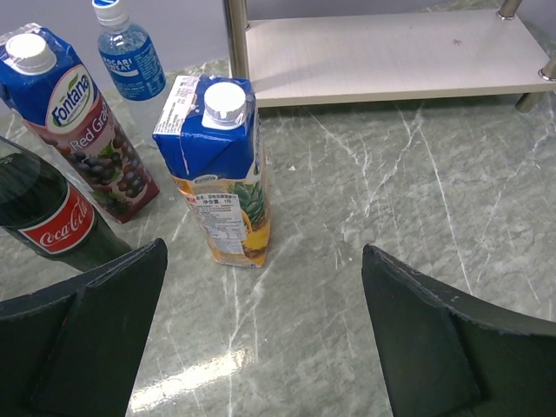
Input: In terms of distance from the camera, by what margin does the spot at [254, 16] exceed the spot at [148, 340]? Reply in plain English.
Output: The spot at [254, 16] sits deeper in the scene than the spot at [148, 340], by 0.222 m.
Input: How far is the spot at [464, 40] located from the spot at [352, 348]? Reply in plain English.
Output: The spot at [464, 40] and the spot at [352, 348] sit about 0.518 m from each other.
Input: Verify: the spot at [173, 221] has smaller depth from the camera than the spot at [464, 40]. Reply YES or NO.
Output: YES
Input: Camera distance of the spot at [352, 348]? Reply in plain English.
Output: The spot at [352, 348] sits 0.375 m from the camera.
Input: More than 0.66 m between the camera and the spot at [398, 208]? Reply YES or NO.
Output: NO
